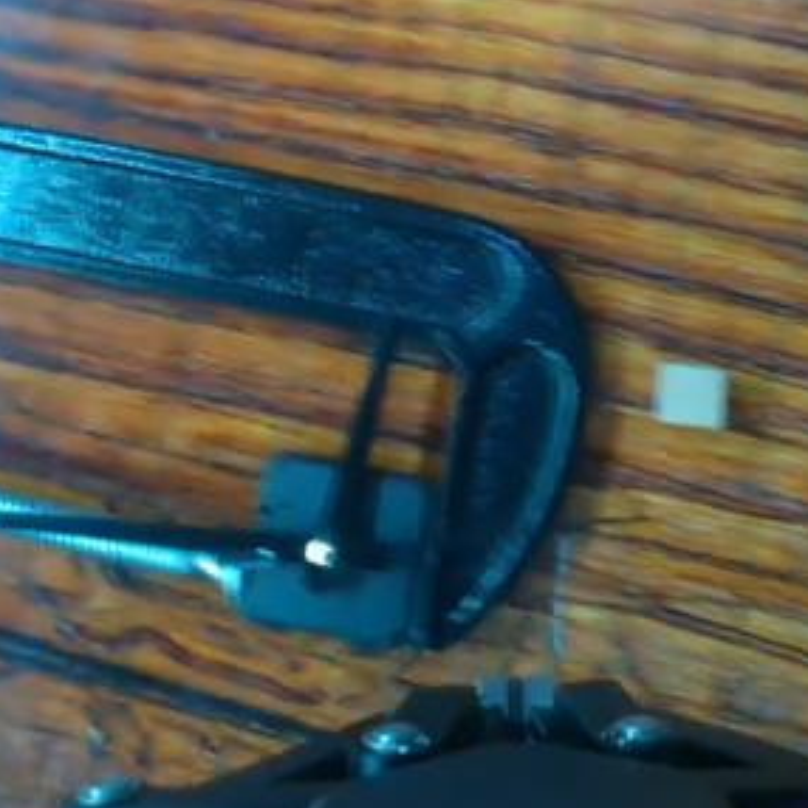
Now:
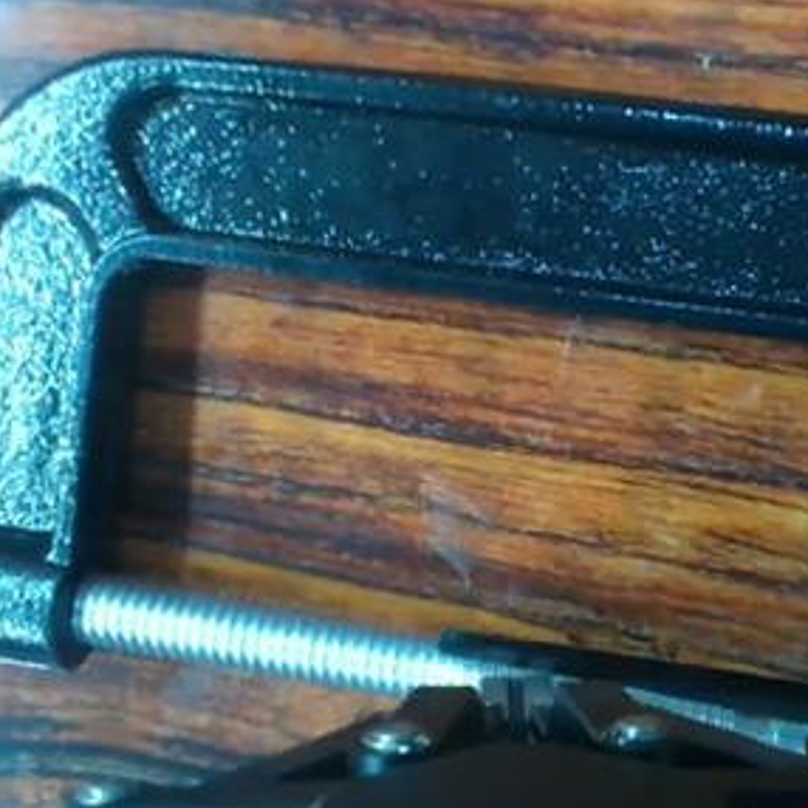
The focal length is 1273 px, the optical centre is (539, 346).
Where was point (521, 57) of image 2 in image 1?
[97, 121]
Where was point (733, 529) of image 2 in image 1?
[217, 435]
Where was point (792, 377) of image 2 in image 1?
[258, 336]
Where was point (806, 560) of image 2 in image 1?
[260, 457]
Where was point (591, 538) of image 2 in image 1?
[126, 437]
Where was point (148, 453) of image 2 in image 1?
out of view
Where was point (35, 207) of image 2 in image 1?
out of view
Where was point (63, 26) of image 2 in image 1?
out of view
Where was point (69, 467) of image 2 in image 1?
out of view
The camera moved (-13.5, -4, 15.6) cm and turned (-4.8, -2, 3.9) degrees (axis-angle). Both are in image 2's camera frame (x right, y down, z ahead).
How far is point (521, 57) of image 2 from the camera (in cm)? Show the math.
Same point in image 1: (97, 121)
Lens distortion: small
Without the rotation = (97, 121) rotated by (4.8, 2, -3.9) degrees = (121, 42)
Disparity in x = 121 - 521 = -400 px
Pixels from centre = 121 - 539 = -418 px
Depth = (focal length × move right - pixels from centre × move ahead) / disparity = (1273 × (-13.5) - (-418) × 15.6) / (-400) = (-17185.5 - (-6520.8)) / (-400) = -10664.7 / (-400) = 26.7 cm
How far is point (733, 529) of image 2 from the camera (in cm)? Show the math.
Same point in image 1: (217, 435)
Lens distortion: small
Without the rotation = (217, 435) rotated by (4.8, 2, -3.9) degrees = (268, 348)
Disparity in x = 268 - 733 = -465 px
Pixels from centre = 268 - 539 = -271 px
Depth = (focal length × move right - pixels from centre × move ahead) / disparity = (1273 × (-13.5) - (-271) × 15.6) / (-465) = (-17185.5 - (-4227.6)) / (-465) = -12957.9 / (-465) = 27.9 cm
